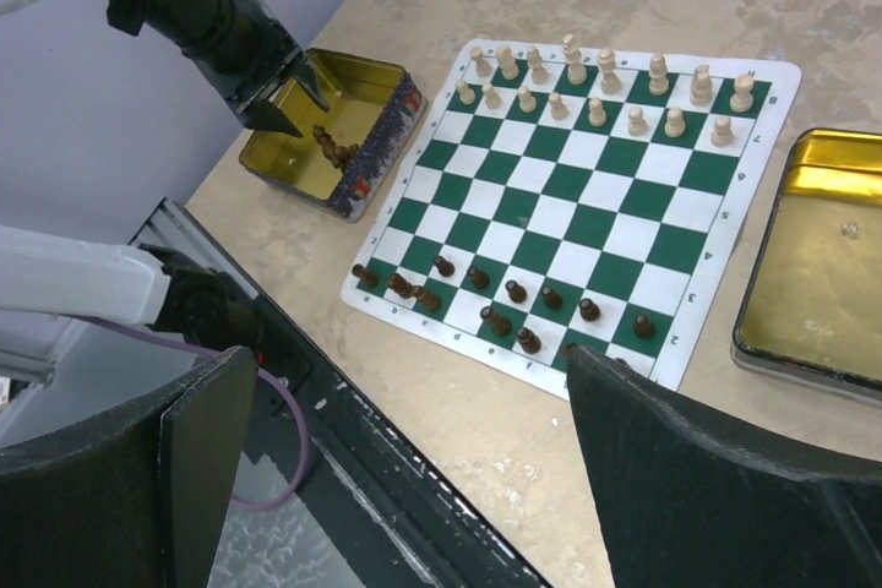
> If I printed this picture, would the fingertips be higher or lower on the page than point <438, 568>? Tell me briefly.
In the picture, the fingertips appear higher than point <438, 568>.
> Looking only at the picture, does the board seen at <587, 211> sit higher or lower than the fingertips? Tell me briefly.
The board seen at <587, 211> is higher in the picture.
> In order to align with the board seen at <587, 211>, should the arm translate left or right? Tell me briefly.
Confirmed: right.
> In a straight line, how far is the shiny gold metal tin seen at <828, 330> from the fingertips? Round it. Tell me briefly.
Something like 37 cm.
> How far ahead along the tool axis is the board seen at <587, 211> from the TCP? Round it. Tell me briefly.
Roughly 28 cm.
